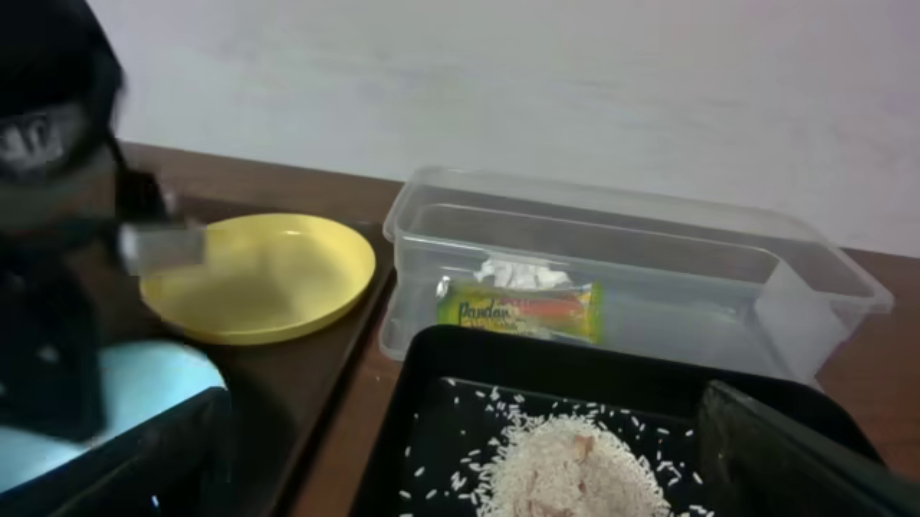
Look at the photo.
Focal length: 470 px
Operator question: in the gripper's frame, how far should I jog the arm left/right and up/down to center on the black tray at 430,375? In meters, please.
left by 0.018 / down by 0.134
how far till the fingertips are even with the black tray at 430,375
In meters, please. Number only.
0.182
